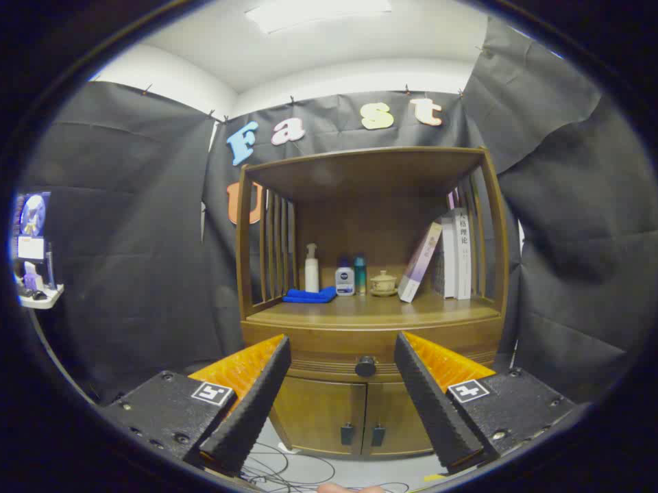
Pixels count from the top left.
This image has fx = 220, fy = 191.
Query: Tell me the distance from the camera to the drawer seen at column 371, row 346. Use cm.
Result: about 35.6 cm
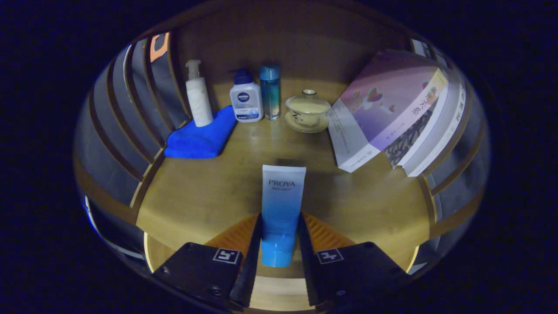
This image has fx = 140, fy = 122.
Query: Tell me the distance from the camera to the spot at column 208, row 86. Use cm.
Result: about 23.4 cm
